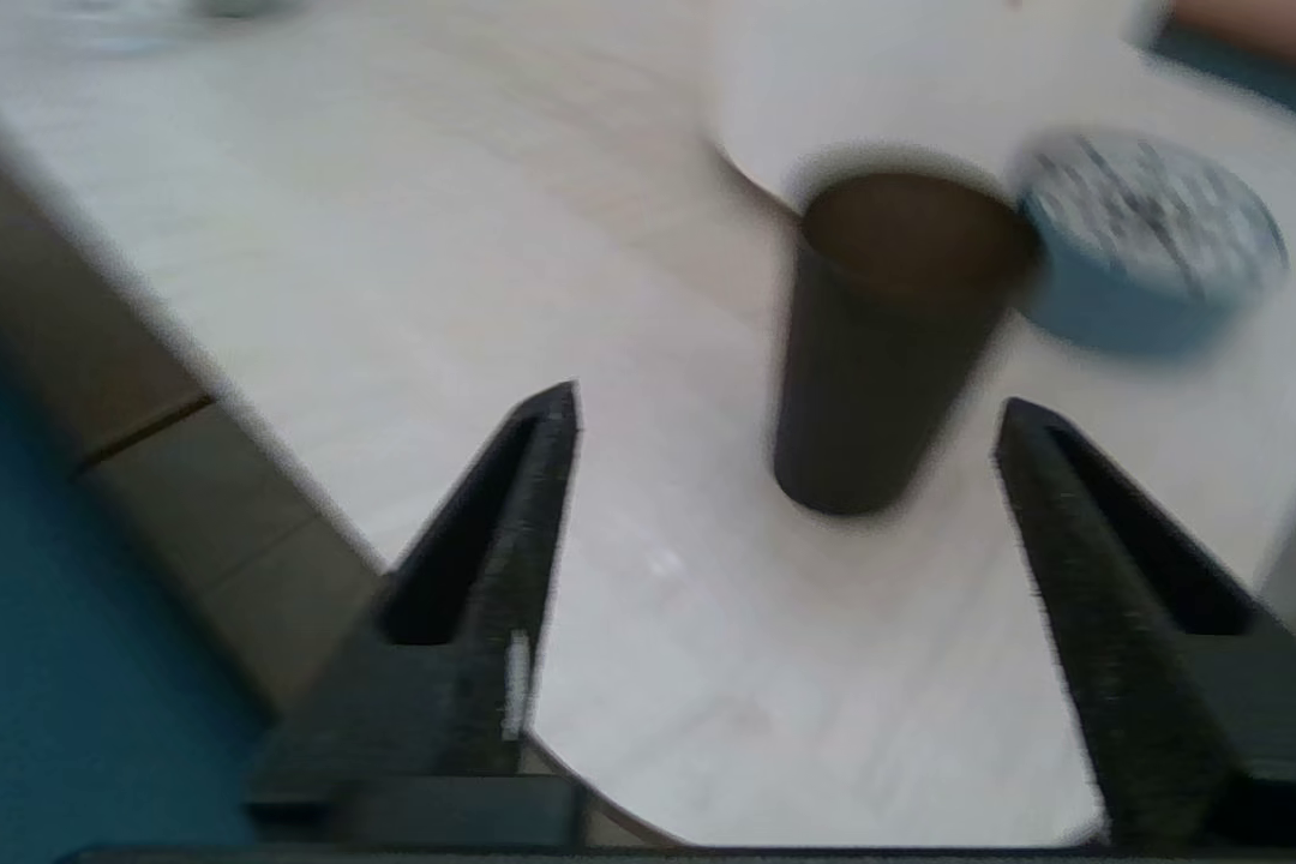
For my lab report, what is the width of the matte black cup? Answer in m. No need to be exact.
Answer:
Best guess: 0.06m.
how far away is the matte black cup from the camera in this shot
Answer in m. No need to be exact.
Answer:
0.28m or so.
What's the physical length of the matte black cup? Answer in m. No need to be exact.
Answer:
Best guess, 0.13m.
